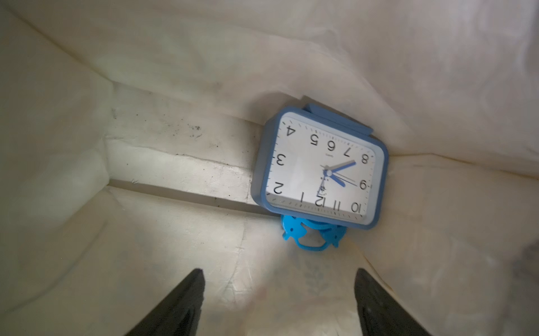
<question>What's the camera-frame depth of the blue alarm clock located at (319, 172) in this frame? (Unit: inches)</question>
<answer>The depth is 7.9 inches.</answer>
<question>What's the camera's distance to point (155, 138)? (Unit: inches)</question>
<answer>About 7.9 inches.</answer>
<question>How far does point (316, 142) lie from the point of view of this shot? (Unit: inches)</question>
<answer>7.7 inches, roughly.</answer>
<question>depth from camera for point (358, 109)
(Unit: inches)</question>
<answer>Roughly 7.1 inches.</answer>
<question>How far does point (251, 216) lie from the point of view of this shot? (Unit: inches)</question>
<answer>It's 9.6 inches away.</answer>
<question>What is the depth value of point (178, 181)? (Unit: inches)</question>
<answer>About 8.4 inches.</answer>
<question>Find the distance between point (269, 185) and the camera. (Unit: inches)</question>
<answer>Estimated at 7.2 inches.</answer>
